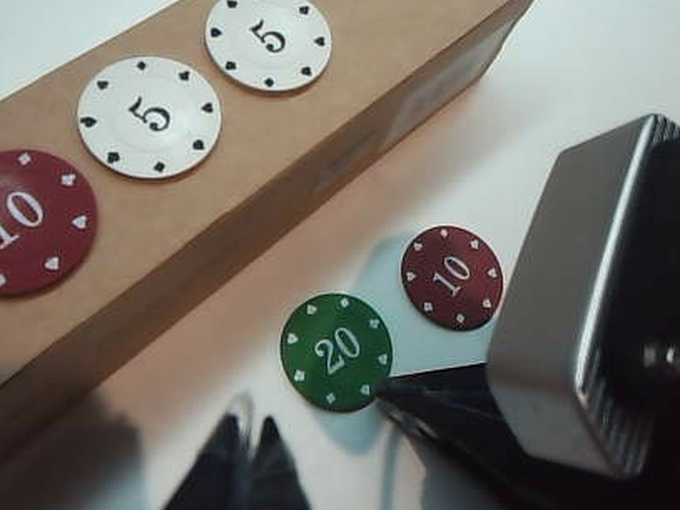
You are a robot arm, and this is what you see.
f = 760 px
[request] Can I get the width of the green chip near x=338, y=351?
A) 12mm B) 17mm C) 38mm D) 26mm
[reply] C
